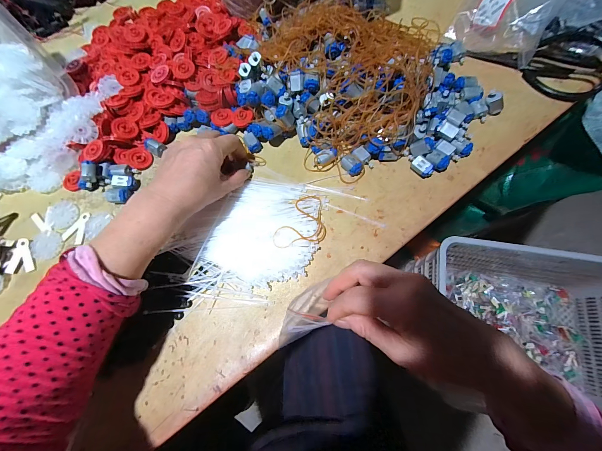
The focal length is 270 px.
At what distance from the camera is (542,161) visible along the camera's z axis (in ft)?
1.641

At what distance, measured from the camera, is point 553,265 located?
2.942 feet

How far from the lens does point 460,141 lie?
34.4cm

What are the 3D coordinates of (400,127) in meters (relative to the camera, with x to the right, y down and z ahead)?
(0.124, -0.122, 0.331)

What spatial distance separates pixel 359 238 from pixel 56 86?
0.485 meters

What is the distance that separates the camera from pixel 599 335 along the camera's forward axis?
859mm

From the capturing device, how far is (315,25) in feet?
1.154

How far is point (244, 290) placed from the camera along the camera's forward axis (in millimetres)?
323

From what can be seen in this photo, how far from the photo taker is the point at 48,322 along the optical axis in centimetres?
20.4

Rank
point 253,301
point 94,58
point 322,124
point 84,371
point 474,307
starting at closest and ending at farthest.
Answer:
1. point 84,371
2. point 253,301
3. point 322,124
4. point 94,58
5. point 474,307

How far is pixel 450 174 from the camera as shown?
1.144 feet

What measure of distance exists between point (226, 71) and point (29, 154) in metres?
0.307

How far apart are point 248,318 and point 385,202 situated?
22.4cm

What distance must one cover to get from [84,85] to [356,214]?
0.474m

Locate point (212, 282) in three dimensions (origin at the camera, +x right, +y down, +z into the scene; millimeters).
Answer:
(-107, 69, 322)

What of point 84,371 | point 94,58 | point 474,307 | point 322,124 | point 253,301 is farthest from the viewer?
point 474,307

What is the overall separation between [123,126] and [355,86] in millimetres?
334

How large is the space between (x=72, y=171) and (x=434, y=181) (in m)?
0.509

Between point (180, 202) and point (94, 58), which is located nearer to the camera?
point (180, 202)

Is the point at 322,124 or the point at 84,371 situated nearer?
the point at 84,371

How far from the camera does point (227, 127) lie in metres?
0.392

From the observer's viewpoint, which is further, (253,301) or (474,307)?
(474,307)

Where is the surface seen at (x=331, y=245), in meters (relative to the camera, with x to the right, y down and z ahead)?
(0.039, 0.025, 0.333)
